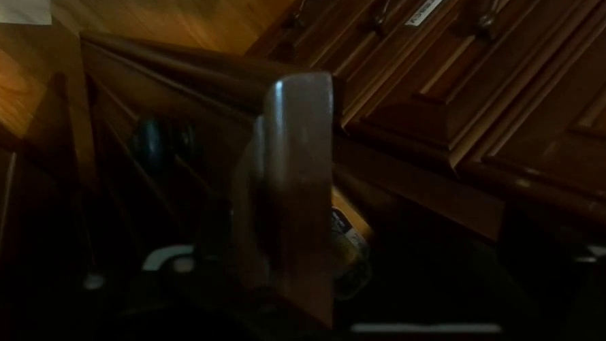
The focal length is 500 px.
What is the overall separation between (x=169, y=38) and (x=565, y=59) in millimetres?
766

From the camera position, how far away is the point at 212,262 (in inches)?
4.66

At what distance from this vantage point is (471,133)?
412 mm

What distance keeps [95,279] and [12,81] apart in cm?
94.6

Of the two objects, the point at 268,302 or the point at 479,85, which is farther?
the point at 479,85

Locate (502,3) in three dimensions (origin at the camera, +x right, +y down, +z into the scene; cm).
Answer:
(19.3, -16.3, 49.8)

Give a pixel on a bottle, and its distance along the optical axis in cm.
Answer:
(351,249), 60.4 cm

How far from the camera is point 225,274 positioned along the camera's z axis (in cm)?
11.2

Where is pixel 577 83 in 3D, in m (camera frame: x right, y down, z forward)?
(0.199, -0.064, 0.379)

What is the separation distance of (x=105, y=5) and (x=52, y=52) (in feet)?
0.44

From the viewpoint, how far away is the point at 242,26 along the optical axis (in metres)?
1.03

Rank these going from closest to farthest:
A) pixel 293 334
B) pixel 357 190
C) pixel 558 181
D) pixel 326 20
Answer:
pixel 293 334 < pixel 558 181 < pixel 357 190 < pixel 326 20

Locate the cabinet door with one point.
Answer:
[307, 188]

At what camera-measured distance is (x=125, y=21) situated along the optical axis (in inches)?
36.88

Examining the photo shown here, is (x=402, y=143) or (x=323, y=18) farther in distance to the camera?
(x=323, y=18)

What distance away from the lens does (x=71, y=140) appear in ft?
3.17

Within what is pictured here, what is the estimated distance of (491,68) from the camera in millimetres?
449

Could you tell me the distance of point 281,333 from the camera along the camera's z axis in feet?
0.28

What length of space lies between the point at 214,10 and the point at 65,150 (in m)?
0.41
